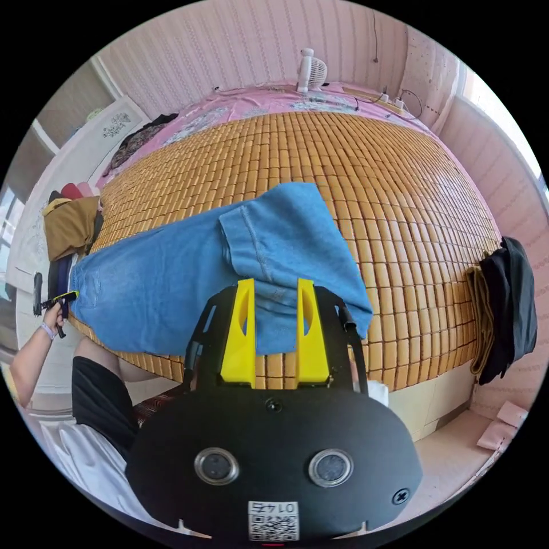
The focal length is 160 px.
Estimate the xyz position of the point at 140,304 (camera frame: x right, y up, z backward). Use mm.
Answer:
(-246, -44, -228)

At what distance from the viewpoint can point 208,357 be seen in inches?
2.53

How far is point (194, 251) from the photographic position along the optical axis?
0.236 m

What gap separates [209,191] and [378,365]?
40.7 cm

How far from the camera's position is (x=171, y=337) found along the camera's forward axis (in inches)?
8.06

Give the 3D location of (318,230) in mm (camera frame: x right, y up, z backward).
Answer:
(55, 65, -205)

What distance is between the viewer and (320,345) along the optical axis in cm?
6.9

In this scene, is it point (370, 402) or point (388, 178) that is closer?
point (370, 402)

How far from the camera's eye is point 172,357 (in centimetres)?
19.7

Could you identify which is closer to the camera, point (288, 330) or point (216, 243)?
point (288, 330)

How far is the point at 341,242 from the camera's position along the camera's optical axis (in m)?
0.200

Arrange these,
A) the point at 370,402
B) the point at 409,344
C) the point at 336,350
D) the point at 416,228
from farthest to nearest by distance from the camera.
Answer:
the point at 416,228 > the point at 409,344 > the point at 336,350 > the point at 370,402

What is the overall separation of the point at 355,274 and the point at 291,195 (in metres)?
0.141

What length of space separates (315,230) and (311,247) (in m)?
0.024

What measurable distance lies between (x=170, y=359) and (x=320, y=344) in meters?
0.241

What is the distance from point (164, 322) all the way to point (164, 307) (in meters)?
0.024

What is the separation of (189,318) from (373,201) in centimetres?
34.6

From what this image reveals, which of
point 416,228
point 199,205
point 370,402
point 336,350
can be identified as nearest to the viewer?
point 370,402

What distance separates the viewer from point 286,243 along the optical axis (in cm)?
21.5

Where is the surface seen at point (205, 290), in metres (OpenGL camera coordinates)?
(-0.102, -0.015, -0.217)

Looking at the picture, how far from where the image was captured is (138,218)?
0.301 metres

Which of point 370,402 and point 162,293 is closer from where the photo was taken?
point 370,402

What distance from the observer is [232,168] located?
11.56 inches
